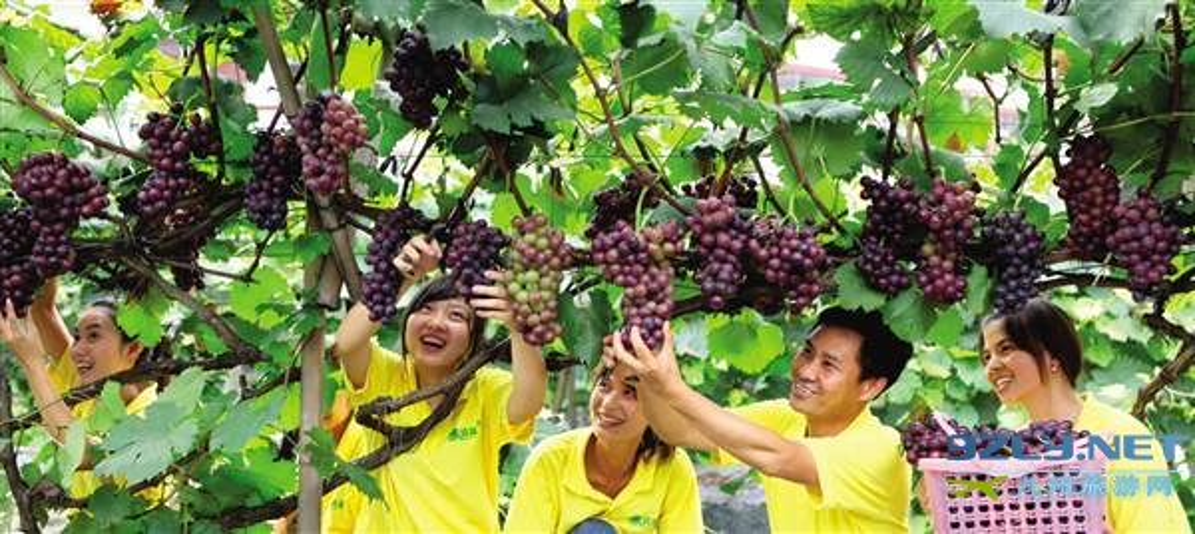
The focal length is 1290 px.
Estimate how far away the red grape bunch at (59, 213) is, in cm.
210.9
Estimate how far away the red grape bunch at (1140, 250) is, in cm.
202.0
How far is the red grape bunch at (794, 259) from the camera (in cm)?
202.0
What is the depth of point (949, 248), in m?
2.037
